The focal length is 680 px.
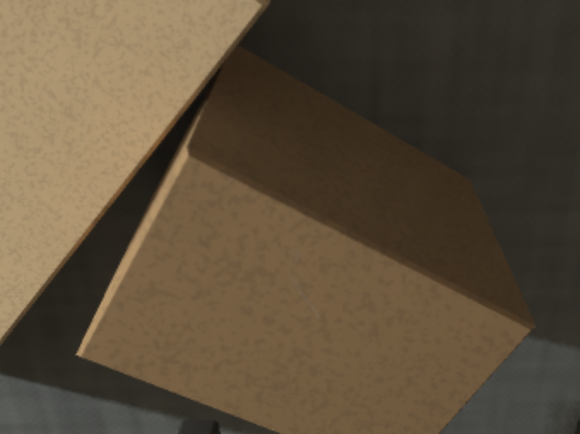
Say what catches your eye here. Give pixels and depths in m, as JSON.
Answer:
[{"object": "box", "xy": [312, 275], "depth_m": 0.110}]

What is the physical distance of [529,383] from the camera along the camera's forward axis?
7.91 inches

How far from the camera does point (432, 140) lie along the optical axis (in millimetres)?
165

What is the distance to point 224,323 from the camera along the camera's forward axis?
0.379ft

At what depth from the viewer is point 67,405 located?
0.688 feet

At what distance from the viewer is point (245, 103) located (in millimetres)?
129
